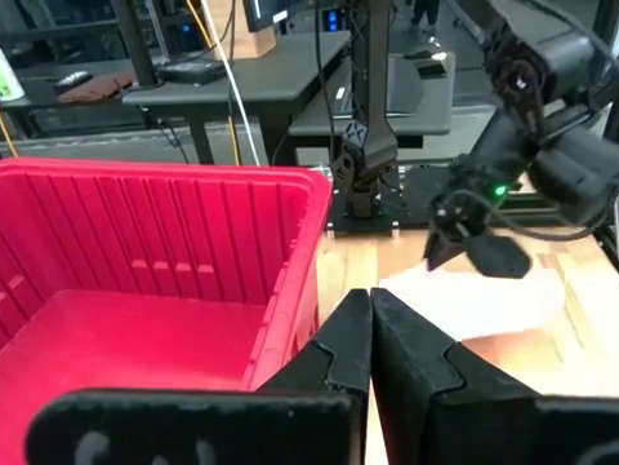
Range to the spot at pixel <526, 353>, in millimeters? 481
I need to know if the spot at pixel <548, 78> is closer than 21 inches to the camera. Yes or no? yes
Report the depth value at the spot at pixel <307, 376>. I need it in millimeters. 61
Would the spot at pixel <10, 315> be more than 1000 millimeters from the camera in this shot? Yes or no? no
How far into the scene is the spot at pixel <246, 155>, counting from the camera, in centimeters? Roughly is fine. 110
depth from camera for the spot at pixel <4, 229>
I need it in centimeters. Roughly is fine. 55
